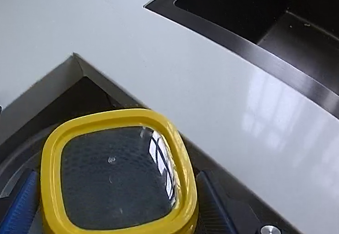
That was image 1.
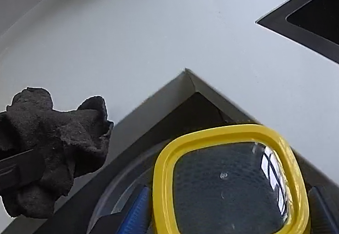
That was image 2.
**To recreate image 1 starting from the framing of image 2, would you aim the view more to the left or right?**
Right

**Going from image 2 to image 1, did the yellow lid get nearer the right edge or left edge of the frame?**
Left edge

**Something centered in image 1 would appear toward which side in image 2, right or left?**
Right

